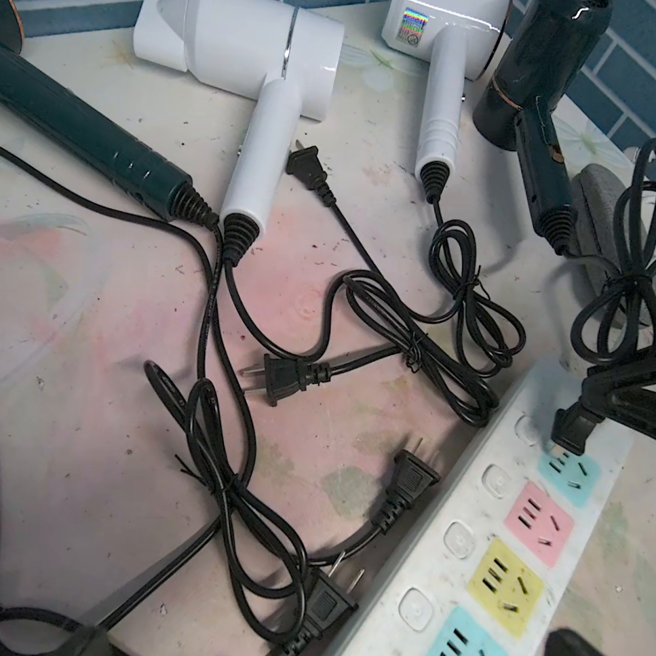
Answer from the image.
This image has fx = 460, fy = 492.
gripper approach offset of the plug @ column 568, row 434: 14.7 centimetres
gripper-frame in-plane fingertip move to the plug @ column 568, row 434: right by 13.3 centimetres, down by 5.4 centimetres
